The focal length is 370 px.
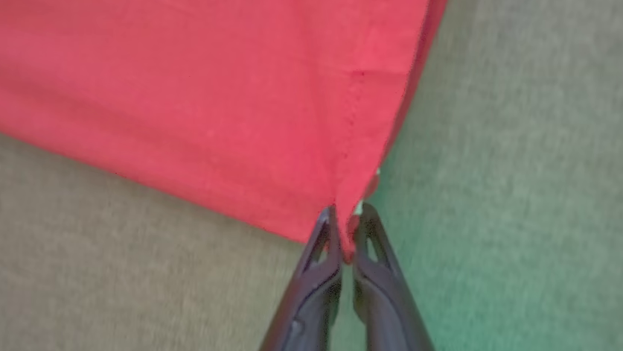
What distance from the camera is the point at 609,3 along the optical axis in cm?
12.0

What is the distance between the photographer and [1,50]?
0.159m

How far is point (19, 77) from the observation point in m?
0.159

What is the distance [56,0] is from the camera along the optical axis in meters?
0.155

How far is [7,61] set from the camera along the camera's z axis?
0.159 meters

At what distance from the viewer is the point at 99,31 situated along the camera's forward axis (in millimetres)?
153
